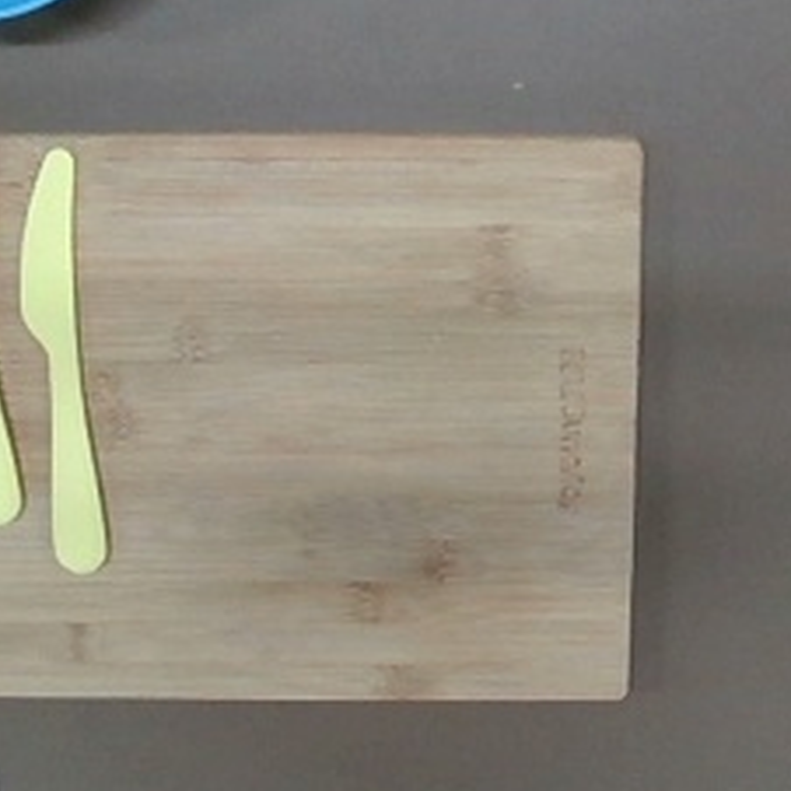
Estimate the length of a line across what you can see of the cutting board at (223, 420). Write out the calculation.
True size ≈ 23.7 cm
Edge pixels: (223, 134), (223, 698)
Apparent size = 698 − 134 = 564 px
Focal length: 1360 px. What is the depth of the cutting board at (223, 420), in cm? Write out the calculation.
Distance from the camera = focal length × true size ÷ apparent size = 1360 × 23.7 ÷ 564 = 57.1 cm
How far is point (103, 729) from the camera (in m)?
0.585
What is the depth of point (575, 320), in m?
0.542
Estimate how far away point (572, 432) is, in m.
0.551
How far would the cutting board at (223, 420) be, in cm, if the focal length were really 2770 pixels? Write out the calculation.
Distance from the camera = focal length × true size ÷ apparent size = 2770 × 23.7 ÷ 564 = 116.4 cm
